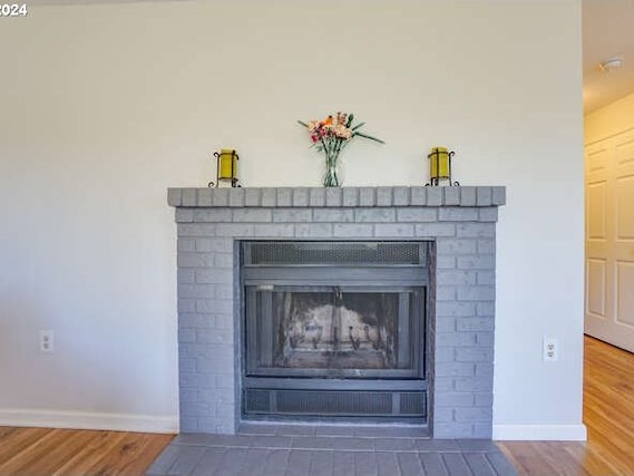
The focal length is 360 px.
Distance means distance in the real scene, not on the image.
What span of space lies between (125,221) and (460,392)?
1.94 meters

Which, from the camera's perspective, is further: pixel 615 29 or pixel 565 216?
pixel 615 29

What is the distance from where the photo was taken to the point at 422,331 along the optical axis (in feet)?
6.14

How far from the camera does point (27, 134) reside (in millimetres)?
2039

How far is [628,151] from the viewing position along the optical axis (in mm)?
3109

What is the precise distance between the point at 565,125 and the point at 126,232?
7.68 ft

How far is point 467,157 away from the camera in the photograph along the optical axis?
6.04ft

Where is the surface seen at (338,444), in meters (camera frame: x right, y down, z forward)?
(0.10, 0.98, 1.74)

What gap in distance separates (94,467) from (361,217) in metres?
1.67

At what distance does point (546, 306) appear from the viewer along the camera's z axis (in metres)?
1.82

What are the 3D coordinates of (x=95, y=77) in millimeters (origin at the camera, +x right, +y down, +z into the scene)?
(-1182, -858, 1997)

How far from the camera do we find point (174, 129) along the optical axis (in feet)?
6.41

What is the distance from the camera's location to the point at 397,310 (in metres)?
1.90

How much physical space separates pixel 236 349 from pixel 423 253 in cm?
107

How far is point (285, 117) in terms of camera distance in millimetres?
1911

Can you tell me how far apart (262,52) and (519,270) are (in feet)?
5.72

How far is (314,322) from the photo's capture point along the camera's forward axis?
198 cm

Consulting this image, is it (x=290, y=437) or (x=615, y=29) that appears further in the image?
(x=615, y=29)

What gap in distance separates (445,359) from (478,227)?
0.66 metres

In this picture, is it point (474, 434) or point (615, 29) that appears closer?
point (474, 434)

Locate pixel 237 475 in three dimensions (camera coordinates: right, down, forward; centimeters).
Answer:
(-33, 99, 154)
